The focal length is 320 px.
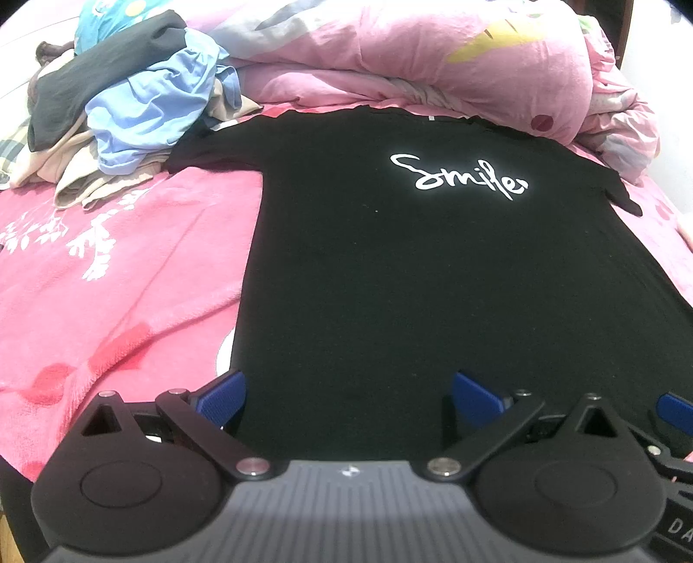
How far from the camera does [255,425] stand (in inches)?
5.67

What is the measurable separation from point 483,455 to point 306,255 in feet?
0.641

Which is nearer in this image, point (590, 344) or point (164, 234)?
point (590, 344)

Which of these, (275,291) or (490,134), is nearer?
(275,291)

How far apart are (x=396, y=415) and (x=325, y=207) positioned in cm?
19.6

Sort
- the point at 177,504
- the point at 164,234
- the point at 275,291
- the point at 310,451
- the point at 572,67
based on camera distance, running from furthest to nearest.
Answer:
the point at 572,67, the point at 164,234, the point at 275,291, the point at 310,451, the point at 177,504

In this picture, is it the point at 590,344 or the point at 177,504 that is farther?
the point at 590,344

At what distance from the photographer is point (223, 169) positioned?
334mm

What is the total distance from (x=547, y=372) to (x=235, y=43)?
2.103ft

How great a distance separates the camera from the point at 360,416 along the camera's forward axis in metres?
0.153

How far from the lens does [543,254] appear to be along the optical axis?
25.1 centimetres

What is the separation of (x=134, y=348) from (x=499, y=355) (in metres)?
0.222

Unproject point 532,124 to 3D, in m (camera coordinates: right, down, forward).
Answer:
(0.346, -0.330, 0.467)

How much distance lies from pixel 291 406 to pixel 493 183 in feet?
1.094

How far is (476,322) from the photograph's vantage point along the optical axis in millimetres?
198

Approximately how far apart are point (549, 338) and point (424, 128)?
0.387 metres

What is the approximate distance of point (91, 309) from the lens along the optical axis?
0.188 m

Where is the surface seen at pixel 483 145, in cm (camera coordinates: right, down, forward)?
(20.4, -23.5, 41.9)

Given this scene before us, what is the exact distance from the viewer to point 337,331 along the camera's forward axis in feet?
0.622

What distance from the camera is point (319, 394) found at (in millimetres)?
160

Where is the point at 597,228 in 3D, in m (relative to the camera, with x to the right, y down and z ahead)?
(0.295, -0.086, 0.294)

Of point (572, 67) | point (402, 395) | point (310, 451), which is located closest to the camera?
point (310, 451)

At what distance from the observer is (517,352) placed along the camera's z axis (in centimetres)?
18.2
